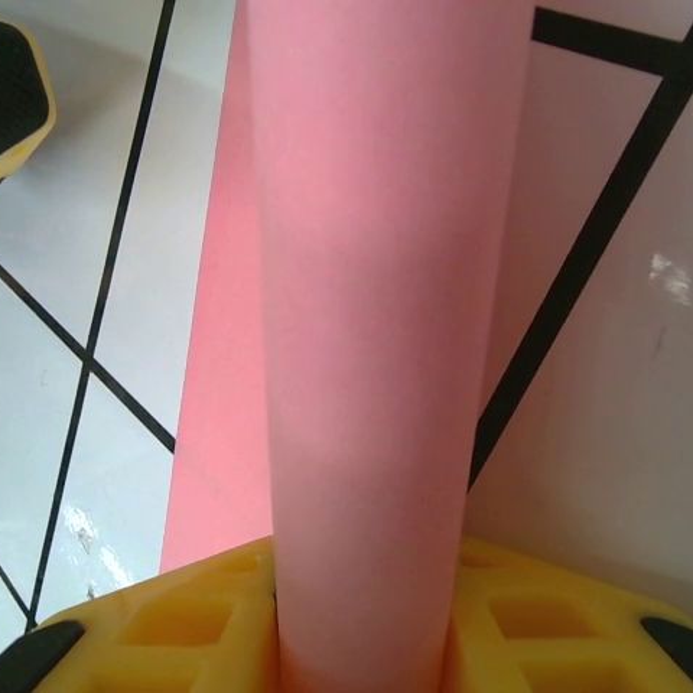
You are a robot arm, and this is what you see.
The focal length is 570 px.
how far should the hand go to the side and up or down to be in front of the pink paper at x=384, y=101
Answer:
Right: 1 millimeter, up: 70 millimeters.
